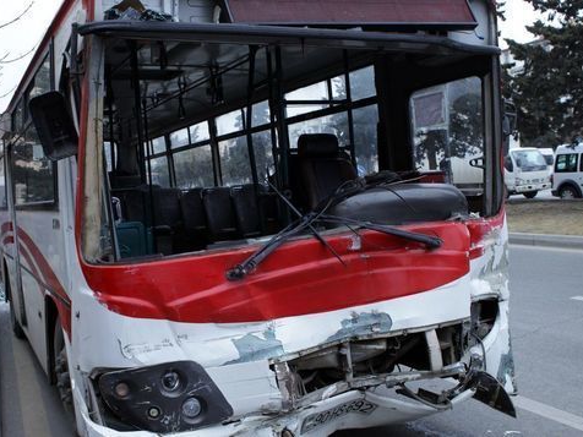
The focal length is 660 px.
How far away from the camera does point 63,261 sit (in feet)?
13.3

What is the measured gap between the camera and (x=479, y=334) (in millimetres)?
4012

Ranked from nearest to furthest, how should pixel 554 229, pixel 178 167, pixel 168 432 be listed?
pixel 168 432 < pixel 178 167 < pixel 554 229

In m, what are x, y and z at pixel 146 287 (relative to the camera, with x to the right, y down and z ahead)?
(-0.66, 0.31, 3.02)

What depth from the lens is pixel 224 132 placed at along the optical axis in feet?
21.2

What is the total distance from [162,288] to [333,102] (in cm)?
298

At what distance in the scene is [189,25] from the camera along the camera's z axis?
3181mm

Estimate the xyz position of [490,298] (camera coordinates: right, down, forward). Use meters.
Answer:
(1.25, 0.50, 4.09)

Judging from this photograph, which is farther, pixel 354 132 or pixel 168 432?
pixel 354 132

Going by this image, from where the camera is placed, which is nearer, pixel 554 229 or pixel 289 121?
pixel 289 121

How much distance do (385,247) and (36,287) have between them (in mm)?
3716

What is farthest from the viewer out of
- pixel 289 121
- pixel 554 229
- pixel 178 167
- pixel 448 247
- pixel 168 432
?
pixel 554 229

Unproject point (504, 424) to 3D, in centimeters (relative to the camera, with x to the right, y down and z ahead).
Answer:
(153, 148, 470)

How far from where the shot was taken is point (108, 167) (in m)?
3.59

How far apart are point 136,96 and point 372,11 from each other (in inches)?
75.9

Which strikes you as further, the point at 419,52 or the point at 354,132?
the point at 354,132

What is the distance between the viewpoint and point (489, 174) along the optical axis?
440 centimetres

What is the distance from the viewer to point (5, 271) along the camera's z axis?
31.2 ft

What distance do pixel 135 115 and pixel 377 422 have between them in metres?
2.74

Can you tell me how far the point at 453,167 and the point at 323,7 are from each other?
6.21 feet

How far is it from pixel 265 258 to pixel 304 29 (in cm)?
122

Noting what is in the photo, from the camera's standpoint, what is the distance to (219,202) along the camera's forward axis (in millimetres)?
5595

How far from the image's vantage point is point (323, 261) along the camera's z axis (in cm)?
330
